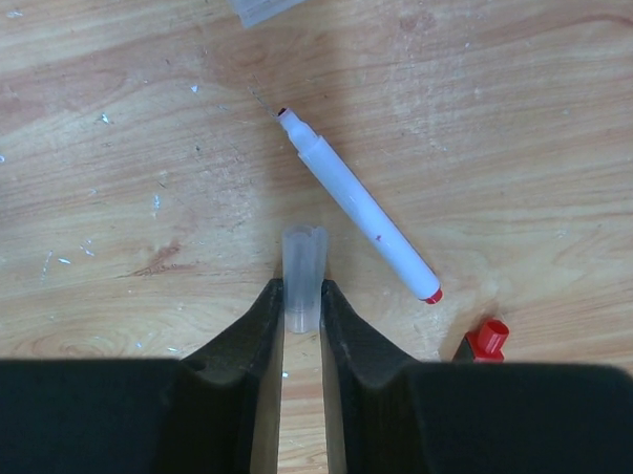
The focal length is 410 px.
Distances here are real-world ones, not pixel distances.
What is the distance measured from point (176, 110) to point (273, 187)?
37 millimetres

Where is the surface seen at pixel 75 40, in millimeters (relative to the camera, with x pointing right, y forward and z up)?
(-67, 110, 54)

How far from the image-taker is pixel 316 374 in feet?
0.574

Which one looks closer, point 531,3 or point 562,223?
point 531,3

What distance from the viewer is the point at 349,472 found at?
0.066m

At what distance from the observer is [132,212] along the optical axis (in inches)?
5.36

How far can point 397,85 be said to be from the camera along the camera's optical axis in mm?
116

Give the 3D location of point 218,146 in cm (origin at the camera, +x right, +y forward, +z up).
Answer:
(-3.0, 12.5, 2.8)

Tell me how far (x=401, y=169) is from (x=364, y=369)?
0.074 meters

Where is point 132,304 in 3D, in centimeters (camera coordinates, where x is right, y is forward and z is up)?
(-7.1, 15.6, -2.6)

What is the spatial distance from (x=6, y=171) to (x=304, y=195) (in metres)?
0.097

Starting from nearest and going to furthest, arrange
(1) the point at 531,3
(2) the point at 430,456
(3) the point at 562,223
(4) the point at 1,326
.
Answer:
(2) the point at 430,456
(1) the point at 531,3
(3) the point at 562,223
(4) the point at 1,326

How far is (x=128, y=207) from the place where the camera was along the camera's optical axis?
0.135 m

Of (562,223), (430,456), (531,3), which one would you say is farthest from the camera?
(562,223)

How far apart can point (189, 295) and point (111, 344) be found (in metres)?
0.045

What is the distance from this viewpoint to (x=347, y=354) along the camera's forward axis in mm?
82

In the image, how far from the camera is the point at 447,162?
0.417 ft

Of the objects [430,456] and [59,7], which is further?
[59,7]

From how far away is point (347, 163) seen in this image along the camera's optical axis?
0.127m

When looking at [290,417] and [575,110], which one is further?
[290,417]

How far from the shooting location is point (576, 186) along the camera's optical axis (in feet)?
0.430

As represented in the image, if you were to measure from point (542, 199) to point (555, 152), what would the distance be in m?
0.016

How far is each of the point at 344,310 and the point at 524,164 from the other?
73mm
